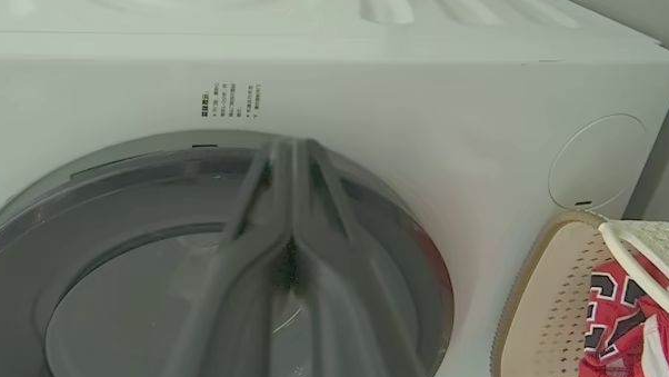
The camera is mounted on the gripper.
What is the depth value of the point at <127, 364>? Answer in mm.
approximately 564mm
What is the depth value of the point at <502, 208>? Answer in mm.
approximately 535mm
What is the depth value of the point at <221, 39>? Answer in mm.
approximately 431mm
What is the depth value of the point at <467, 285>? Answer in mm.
approximately 578mm
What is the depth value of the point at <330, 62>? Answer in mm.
approximately 425mm
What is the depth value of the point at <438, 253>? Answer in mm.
approximately 513mm
